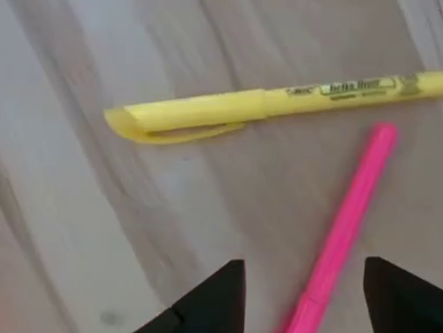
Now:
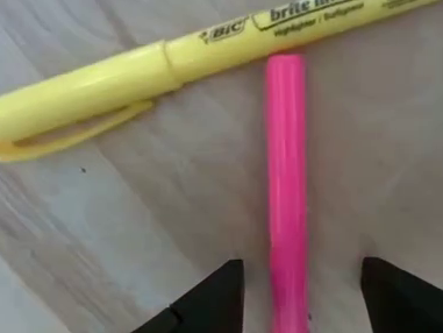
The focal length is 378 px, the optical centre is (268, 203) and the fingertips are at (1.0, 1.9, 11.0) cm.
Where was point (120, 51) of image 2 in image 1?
[235, 90]
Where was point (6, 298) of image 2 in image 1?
[108, 240]
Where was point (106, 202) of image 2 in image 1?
[195, 183]
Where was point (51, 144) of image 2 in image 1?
[170, 138]
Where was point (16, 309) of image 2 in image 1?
[112, 248]
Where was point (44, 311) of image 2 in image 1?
[131, 254]
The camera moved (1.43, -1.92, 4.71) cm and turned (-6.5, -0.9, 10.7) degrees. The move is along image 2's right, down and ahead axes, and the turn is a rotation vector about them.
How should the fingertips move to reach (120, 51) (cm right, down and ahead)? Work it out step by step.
In image 1: (235, 90)
Lens distortion: small
Without the rotation = (235, 90) rotated by (6.5, 0.9, -10.7) degrees = (214, 50)
Shift in x = 214 − 120 = 94 px
Pixels from centre = 214 − 268 = -54 px
Depth = (focal length × move right − pixels from centre × move ahead) ÷ shift = (378 × 1.43 − (-54) × 4.71) ÷ 94 = (540.54 − (-254.34)) ÷ 94 = 794.88 ÷ 94 = 8.5 cm
Right of the camera = (x − centre x) × depth ÷ focal length = (120 − 268) × 8.5 ÷ 378 = -3.3 cm
Down from the camera = (y − centre y) × depth ÷ focal length = (51 − 203) × 8.5 ÷ 378 = -3.4 cm
From the fingertips = (right, down, depth) − fingertips = (-3.3, -3.4, 8.5) − (1.0, 1.9, 11.0) = (-4.3, -5.3, -2.5) cm
Between the fingers? no
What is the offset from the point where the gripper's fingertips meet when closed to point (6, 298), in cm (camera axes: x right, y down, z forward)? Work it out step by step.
In image 1: (108, 240)
Lens distortion: small
Without the rotation = (108, 240) rotated by (6.5, 0.9, -10.7) degrees = (122, 225)
Shift in x = 122 − 6 = 116 px
Pixels from centre = 122 − 268 = -146 px
Depth = (focal length × move right − pixels from centre × move ahead) ÷ shift = (378 × 1.43 − (-146) × 4.71) ÷ 116 = (540.54 − (-687.66)) ÷ 116 = 1228.2 ÷ 116 = 10.6 cm
Right of the camera = (x − centre x) × depth ÷ focal length = (6 − 268) × 10.6 ÷ 378 = -7.3 cm
Down from the camera = (y − centre y) × depth ÷ focal length = (298 − 203) × 10.6 ÷ 378 = 2.7 cm
From the fingertips = (right, down, depth) − fingertips = (-7.3, 2.7, 10.6) − (1.0, 1.9, 11.0) = (-8.3, 0.8, -0.4) cm
Between the fingers? no
